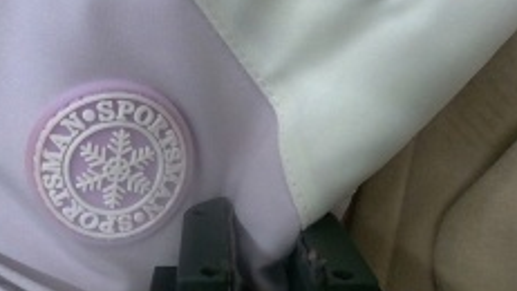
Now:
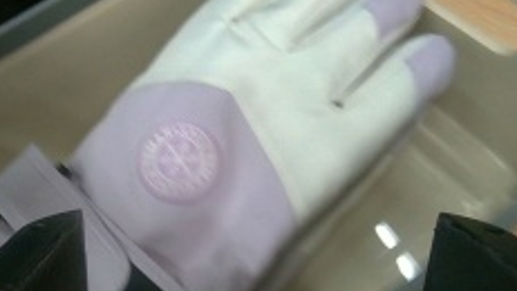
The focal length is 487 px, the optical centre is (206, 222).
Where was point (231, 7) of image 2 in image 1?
out of view
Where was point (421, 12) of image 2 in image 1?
out of view
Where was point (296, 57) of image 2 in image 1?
out of view
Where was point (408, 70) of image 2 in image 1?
out of view
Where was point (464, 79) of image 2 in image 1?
out of view
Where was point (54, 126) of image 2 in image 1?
out of view
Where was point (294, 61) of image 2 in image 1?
out of view
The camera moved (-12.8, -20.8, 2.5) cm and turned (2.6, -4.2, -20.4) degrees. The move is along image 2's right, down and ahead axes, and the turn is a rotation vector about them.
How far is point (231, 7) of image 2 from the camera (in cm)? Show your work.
Match in image 1: out of view, so can't triangulate
Depth ≈ 20.3 cm
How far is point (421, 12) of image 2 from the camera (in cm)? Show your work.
Match in image 1: out of view, so can't triangulate
Depth ≈ 21.3 cm
